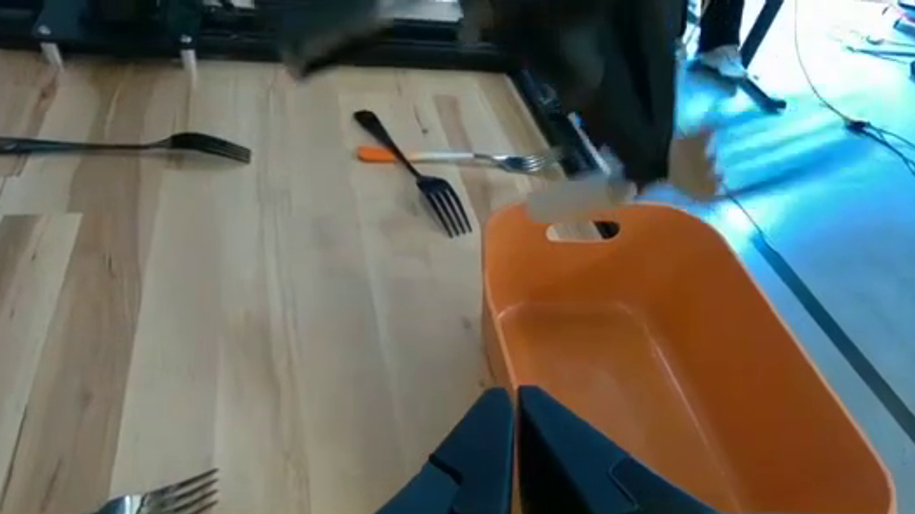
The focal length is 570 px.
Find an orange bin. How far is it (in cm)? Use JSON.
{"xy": [633, 323], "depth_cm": 37.7}
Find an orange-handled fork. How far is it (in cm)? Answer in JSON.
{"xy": [528, 164], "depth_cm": 48.9}
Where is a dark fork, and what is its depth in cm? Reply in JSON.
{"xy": [440, 194], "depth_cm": 43.8}
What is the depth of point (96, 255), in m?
0.348
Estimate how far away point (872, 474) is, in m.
0.232
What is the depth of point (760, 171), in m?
2.371
